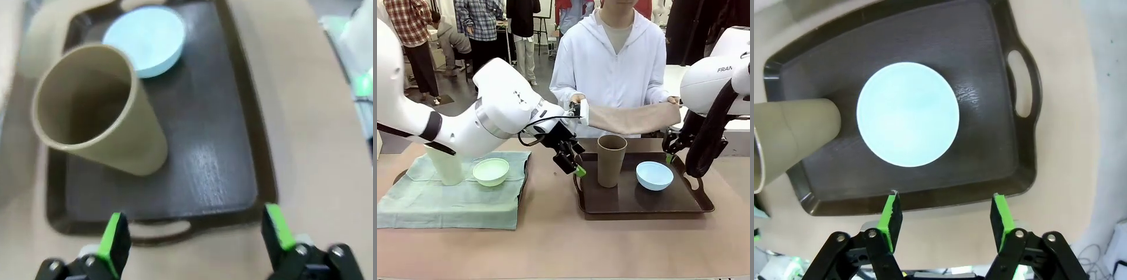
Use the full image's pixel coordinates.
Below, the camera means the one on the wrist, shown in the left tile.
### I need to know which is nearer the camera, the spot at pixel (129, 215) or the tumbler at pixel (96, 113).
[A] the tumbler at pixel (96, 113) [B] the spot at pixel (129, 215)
[A] the tumbler at pixel (96, 113)

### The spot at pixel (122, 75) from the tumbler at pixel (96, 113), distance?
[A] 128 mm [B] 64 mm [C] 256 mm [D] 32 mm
[B] 64 mm

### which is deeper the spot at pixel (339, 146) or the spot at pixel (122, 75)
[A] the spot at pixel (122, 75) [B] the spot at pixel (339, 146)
[B] the spot at pixel (339, 146)

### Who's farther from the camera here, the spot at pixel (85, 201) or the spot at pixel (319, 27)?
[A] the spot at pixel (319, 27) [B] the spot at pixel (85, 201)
[A] the spot at pixel (319, 27)

